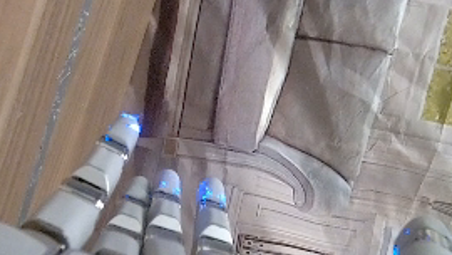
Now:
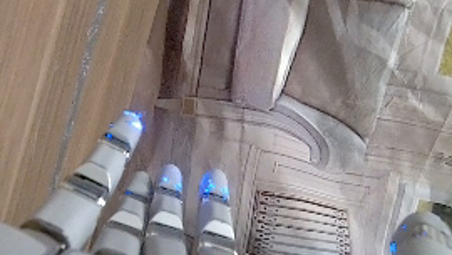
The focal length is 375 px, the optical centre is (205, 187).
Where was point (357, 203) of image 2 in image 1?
[343, 247]
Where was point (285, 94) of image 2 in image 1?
[269, 136]
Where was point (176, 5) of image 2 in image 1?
[158, 47]
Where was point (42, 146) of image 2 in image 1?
[2, 196]
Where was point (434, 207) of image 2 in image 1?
hidden
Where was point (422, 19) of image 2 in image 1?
[404, 65]
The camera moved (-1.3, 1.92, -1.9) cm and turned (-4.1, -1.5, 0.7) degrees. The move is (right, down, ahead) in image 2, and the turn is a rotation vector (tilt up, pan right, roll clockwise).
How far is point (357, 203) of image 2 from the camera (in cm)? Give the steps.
In image 1: (343, 247)
Lens distortion: small, but non-square pixels can throw off triangulation
Estimated depth ≈ 63.4 cm
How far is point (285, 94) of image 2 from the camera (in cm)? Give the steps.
In image 1: (269, 136)
Lens distortion: small, but non-square pixels can throw off triangulation
Estimated depth ≈ 60.3 cm
